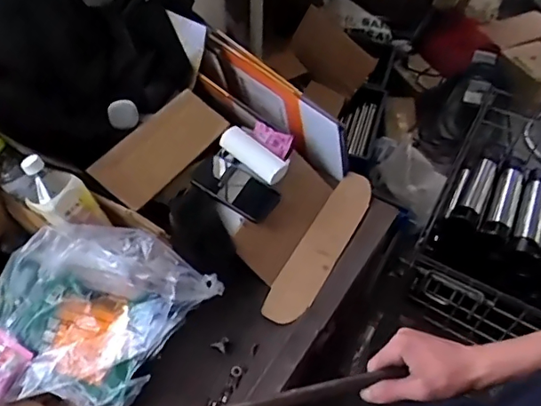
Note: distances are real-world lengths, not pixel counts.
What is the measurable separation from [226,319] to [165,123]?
1.288 ft

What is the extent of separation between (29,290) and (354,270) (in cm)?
56.1

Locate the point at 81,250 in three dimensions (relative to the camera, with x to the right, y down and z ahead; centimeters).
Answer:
(-28.9, 7.3, 75.7)

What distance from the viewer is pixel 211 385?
0.820 m

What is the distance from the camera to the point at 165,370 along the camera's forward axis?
80.1 cm

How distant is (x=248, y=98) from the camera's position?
1162 millimetres

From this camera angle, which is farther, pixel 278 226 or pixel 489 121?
pixel 489 121

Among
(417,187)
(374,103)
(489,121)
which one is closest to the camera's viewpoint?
(489,121)

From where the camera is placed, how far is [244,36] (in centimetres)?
224.4

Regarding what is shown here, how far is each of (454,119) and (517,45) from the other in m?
0.657

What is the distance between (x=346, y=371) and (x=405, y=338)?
3.611 ft

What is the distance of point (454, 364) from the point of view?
55.7 cm

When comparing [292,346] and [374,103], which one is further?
[374,103]

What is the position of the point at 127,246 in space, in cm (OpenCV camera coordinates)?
(-21.8, 6.6, 75.9)

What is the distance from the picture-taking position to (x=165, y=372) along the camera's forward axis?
2.628 ft

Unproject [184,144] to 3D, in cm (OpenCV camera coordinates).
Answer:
(-17.0, -11.5, 99.2)

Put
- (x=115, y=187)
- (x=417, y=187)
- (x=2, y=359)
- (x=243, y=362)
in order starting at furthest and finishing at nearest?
(x=417, y=187) > (x=115, y=187) > (x=243, y=362) > (x=2, y=359)

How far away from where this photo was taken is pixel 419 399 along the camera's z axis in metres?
0.553

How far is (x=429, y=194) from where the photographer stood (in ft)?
6.513

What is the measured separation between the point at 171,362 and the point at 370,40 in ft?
7.190

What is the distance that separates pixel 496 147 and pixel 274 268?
105.0 cm

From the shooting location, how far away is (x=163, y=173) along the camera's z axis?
980 mm

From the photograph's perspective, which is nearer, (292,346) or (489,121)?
(292,346)
